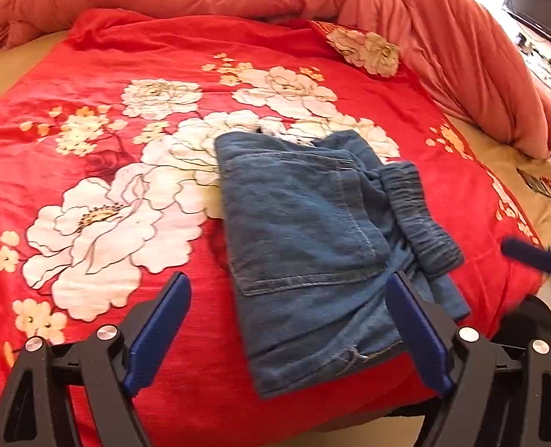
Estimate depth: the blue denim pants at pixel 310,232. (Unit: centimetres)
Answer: 16.9
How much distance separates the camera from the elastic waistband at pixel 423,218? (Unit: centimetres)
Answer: 19.2
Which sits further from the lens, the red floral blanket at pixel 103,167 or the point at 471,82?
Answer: point at 471,82
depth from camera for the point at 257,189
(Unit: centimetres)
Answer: 18.3
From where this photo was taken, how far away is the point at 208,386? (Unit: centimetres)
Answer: 14.7
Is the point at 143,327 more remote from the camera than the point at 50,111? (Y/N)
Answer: N
